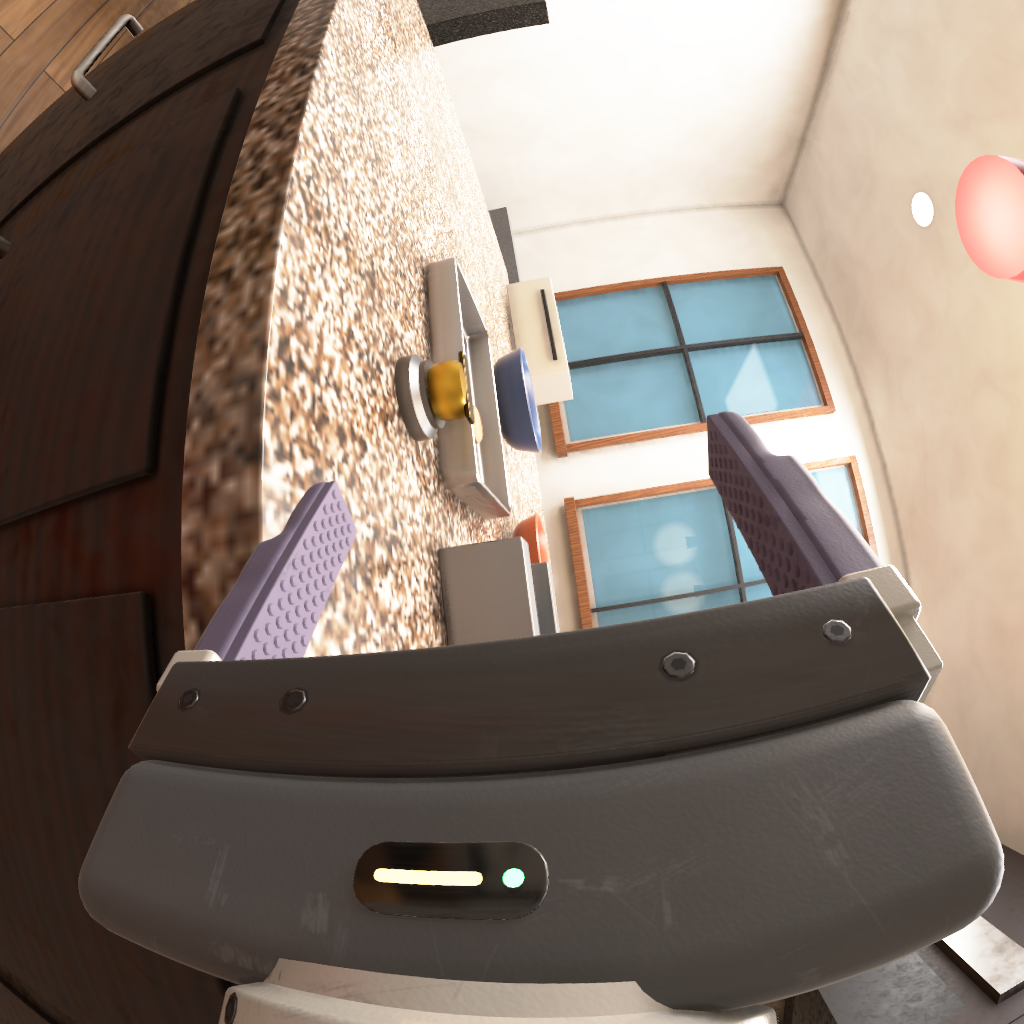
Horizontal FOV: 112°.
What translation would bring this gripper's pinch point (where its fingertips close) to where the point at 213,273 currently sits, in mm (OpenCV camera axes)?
(-136, -96, 40)

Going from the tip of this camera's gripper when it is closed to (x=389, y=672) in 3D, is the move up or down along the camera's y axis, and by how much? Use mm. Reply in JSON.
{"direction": "down", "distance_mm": 32}

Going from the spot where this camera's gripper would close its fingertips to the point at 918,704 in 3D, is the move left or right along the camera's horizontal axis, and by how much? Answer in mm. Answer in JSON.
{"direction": "right", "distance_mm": 42}

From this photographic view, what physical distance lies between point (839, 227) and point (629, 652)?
12.360 feet

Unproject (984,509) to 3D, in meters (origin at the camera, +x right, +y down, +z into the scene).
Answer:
(2.298, -0.012, 1.826)

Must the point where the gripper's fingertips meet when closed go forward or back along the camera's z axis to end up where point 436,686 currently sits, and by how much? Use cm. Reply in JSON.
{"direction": "back", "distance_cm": 9.0}

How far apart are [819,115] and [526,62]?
74.39 inches

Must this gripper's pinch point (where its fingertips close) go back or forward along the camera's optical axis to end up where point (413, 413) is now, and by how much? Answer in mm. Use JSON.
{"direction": "forward", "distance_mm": 173}

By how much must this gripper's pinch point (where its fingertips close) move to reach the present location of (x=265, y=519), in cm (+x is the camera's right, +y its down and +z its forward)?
(-8.6, 1.3, 1.2)

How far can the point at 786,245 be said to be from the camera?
317.8 centimetres

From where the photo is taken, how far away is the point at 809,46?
5.975 ft

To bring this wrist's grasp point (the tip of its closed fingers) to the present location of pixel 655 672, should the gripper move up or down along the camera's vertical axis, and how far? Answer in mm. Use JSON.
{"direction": "down", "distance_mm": 29}

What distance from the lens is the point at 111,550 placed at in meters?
0.222

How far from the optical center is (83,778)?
0.191 m

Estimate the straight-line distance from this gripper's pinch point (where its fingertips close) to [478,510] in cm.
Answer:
33.3

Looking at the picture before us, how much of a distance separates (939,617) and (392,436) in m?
3.279

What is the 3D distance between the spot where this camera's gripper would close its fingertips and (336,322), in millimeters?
153

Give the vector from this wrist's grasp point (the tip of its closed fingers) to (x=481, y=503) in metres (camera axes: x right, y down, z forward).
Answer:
(-0.029, 0.003, 0.307)

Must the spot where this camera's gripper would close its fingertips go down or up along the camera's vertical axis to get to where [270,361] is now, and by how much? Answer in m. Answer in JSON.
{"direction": "up", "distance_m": 0.046}

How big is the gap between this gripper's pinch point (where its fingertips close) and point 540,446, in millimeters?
601
